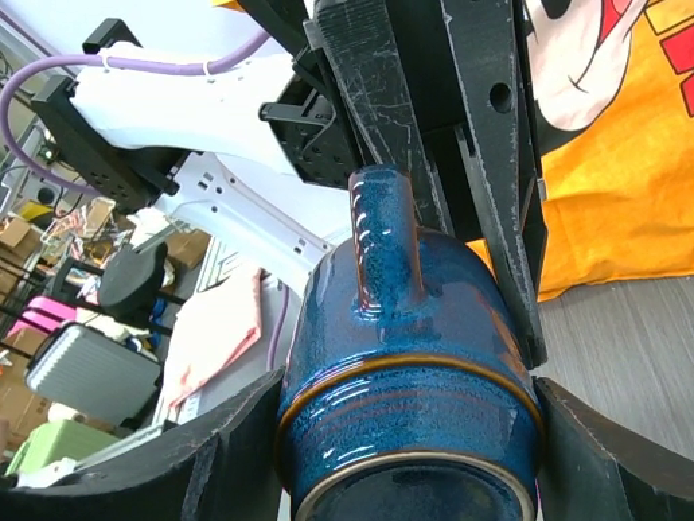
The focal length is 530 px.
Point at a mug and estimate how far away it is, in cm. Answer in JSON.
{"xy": [409, 438], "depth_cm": 9.9}
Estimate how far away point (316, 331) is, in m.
0.123
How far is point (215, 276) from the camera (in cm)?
110.6
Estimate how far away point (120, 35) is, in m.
0.398
